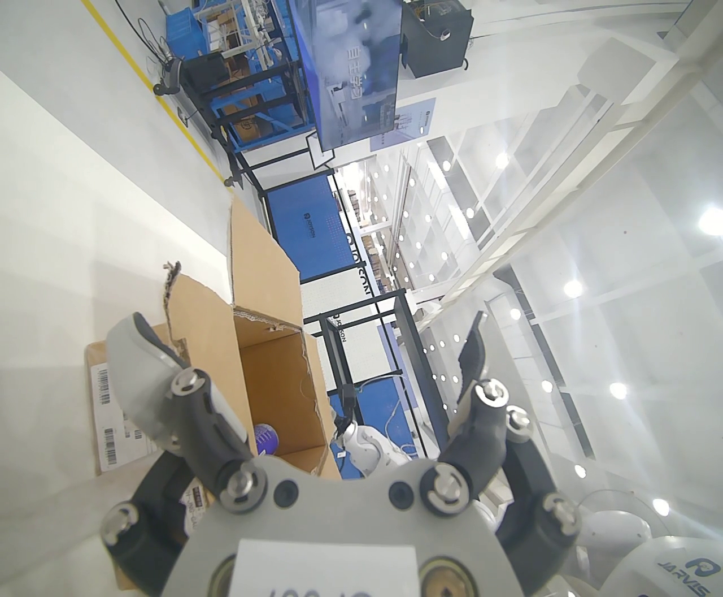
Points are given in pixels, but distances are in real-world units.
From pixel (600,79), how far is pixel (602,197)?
The estimated distance from pixel (602,197) to pixel (600,79) is 5.5 feet.
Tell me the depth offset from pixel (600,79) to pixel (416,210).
The front-to-back separation from pixel (600,79) back to pixel (416,210) is 7.8 feet.
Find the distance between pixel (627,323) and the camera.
The distance from the camera to pixel (627,323) is 11.8 feet.
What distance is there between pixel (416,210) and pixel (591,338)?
As the crow flies, pixel (416,210) to pixel (591,338) is 11.9 feet.
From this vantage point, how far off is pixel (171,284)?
Pixel (171,284) has a depth from the camera of 0.4 feet.
